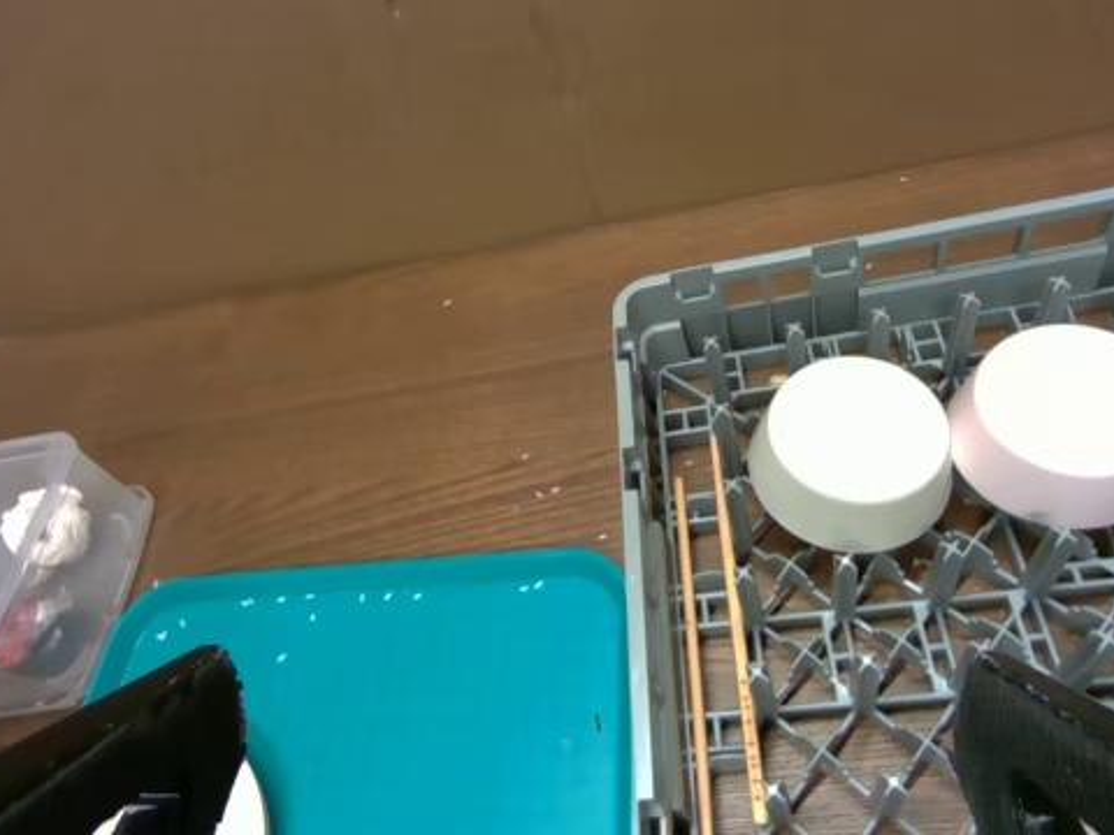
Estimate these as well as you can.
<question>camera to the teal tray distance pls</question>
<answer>~50.4 cm</answer>
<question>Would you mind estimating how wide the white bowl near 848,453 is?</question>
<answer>~10.8 cm</answer>
